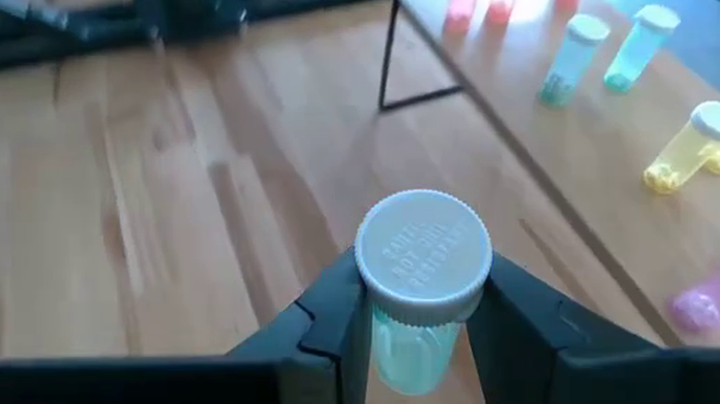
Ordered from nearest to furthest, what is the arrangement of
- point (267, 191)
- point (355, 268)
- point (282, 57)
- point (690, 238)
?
point (355, 268) < point (690, 238) < point (267, 191) < point (282, 57)

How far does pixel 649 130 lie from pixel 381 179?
24.4 cm

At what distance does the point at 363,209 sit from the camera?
448mm

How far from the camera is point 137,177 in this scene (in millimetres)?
452

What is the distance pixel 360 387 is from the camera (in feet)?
0.269

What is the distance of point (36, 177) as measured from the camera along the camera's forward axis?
0.444 metres

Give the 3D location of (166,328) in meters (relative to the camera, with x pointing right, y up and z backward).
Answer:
(-0.155, -0.101, -0.373)

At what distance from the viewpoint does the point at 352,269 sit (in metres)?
0.089

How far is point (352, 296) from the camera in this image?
77 mm

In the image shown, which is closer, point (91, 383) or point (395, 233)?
point (91, 383)

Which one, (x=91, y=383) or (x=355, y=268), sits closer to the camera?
(x=91, y=383)

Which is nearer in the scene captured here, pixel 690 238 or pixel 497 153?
pixel 690 238

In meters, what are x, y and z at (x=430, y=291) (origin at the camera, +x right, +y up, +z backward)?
(0.013, -0.017, -0.084)

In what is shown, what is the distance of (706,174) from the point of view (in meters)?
0.309

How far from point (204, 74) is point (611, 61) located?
437 millimetres

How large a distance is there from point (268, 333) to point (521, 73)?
13.67 inches

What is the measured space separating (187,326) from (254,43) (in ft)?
1.208

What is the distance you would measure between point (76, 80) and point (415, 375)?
0.557m

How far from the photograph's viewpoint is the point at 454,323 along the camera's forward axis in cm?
9.4

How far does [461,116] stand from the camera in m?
0.531

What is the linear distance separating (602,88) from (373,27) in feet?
1.154

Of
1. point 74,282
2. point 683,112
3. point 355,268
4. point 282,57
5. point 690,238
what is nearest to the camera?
point 355,268

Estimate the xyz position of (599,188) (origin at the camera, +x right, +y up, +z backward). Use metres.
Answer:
(0.159, 0.009, -0.293)
